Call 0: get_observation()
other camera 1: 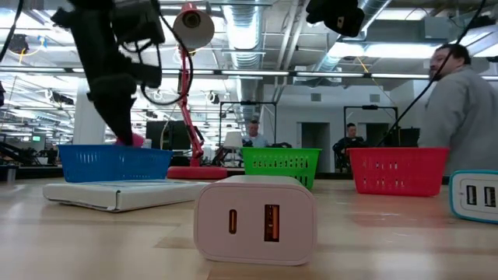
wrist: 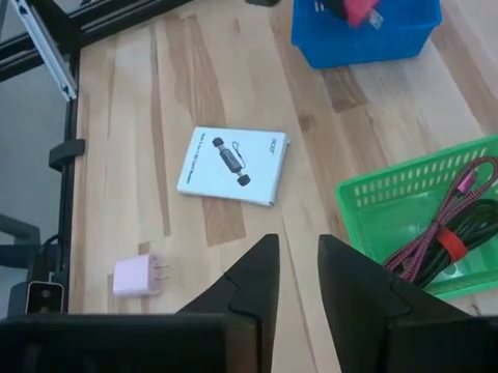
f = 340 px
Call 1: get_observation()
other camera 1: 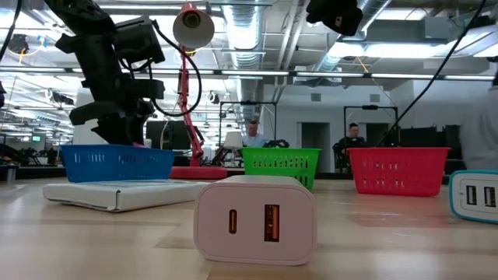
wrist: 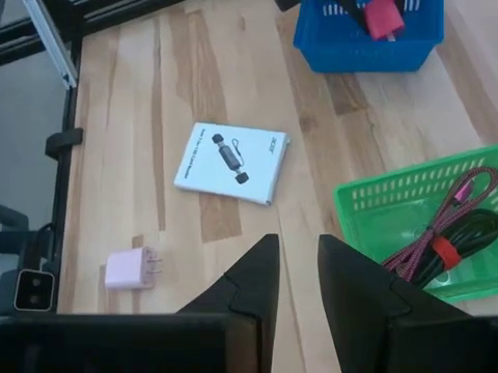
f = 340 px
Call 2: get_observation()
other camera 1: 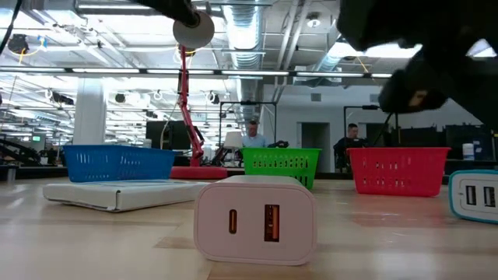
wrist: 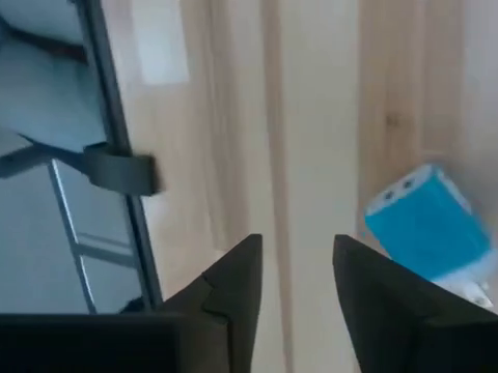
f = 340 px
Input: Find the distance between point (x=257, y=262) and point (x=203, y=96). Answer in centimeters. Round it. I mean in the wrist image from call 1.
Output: 41 cm.
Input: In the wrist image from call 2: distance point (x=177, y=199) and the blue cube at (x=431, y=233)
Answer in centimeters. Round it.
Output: 15 cm.
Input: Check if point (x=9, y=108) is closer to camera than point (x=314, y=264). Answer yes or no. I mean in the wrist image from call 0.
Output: No.
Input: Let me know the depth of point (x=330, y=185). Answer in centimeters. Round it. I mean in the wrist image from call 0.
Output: 36 cm.
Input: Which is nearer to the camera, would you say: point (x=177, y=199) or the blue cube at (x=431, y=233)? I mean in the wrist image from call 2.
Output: The blue cube at (x=431, y=233).
